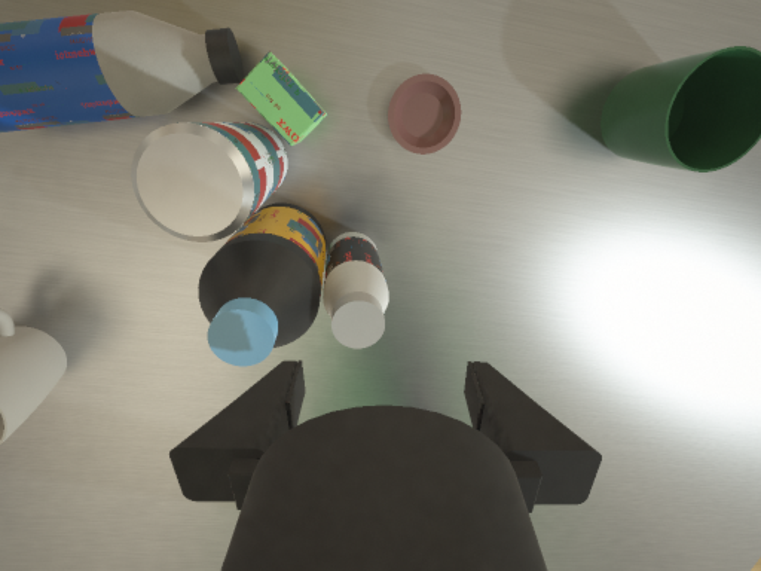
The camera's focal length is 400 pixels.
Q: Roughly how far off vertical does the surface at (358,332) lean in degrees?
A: ~90 degrees
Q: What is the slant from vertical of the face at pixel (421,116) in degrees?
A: ~90 degrees
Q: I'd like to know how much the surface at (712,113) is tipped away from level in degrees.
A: ~88 degrees
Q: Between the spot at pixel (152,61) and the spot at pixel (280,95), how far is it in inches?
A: ~3 inches
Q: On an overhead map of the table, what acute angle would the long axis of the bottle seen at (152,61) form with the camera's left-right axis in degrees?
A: ~6 degrees
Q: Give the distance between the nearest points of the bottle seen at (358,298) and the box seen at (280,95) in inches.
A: ~3 inches
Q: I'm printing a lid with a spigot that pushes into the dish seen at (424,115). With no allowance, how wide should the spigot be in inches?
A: ~2 inches
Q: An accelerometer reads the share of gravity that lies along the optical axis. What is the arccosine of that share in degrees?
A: ~23 degrees
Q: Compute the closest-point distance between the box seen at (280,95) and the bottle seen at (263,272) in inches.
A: ~2 inches
